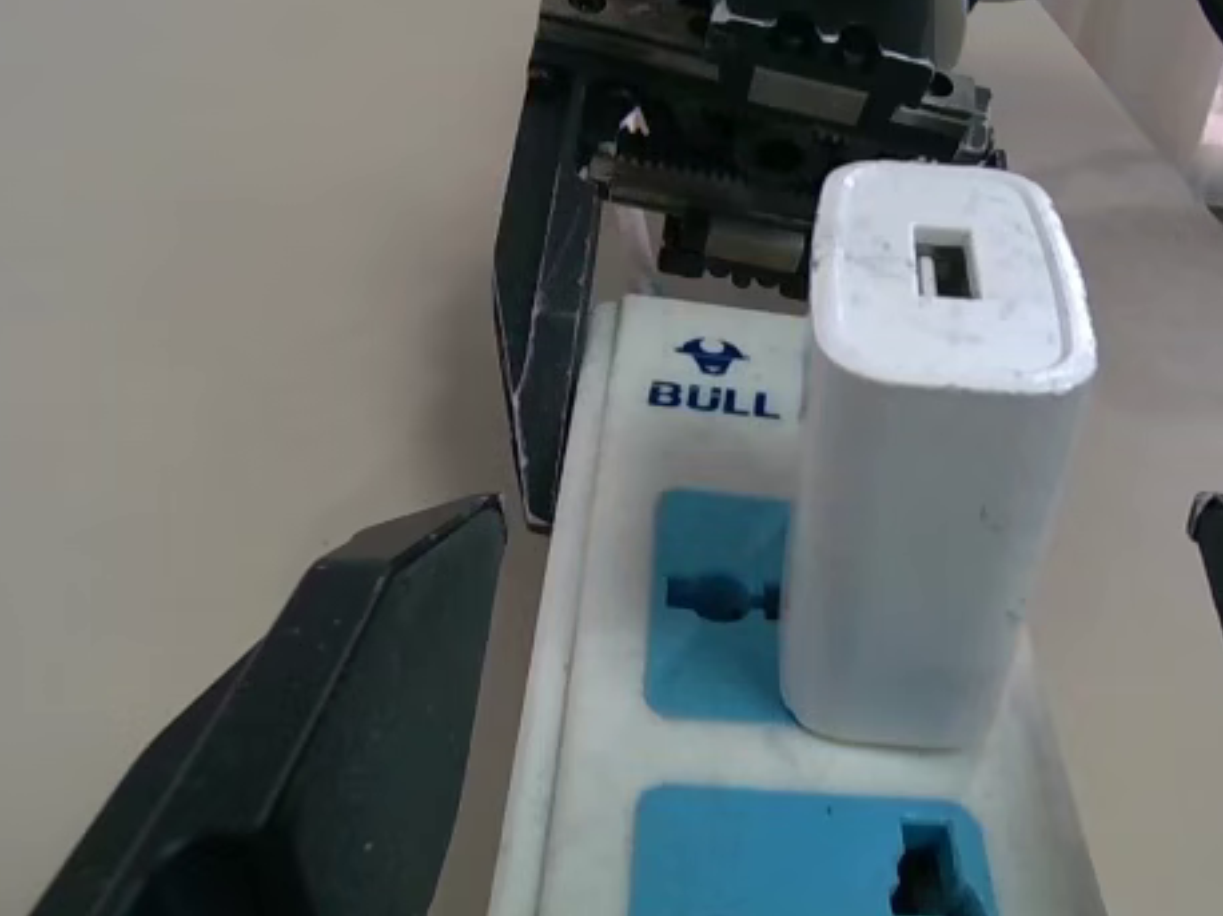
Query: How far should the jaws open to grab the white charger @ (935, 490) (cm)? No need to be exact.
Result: 2 cm
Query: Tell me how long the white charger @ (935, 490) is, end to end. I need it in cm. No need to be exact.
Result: 6 cm
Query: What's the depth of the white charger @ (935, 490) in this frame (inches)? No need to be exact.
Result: 3 in
